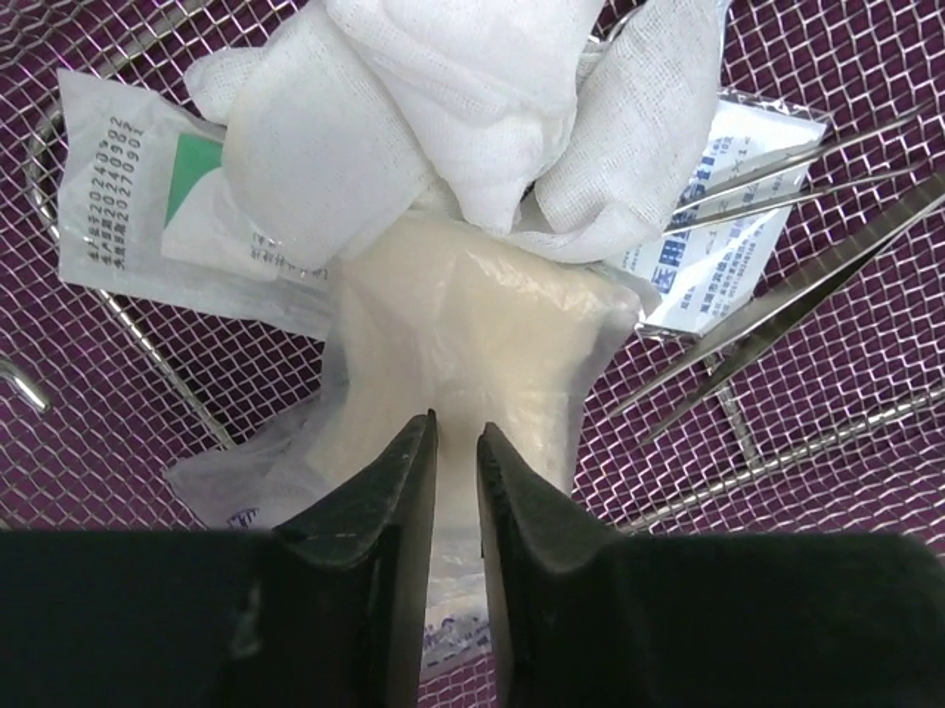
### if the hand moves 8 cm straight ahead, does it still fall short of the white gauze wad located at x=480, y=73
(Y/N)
N

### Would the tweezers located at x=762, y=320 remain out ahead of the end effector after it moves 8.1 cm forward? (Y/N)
N

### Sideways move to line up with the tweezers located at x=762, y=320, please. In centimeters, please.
right by 8.9

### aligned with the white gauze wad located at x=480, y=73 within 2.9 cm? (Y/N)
N

